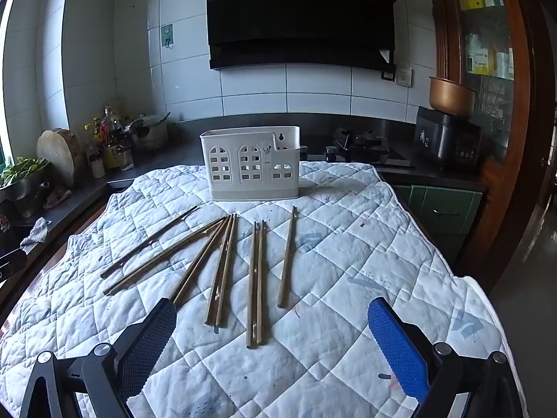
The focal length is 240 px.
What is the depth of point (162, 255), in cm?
34.9
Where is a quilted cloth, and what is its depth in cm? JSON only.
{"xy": [316, 398], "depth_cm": 17.6}
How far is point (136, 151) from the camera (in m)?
1.022
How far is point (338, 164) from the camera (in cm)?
67.4
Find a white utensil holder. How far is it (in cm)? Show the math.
Pixel: (252, 163)
Endpoints: (205, 165), (298, 162)
Size in the image = √((298 - 205)² + (165 - 162)²) = 93 px
Physical size ≈ 19.0 cm
Distance from the camera = focal length · physical size / size in the image = 240 · 19.0 / 93 = 49.0 cm
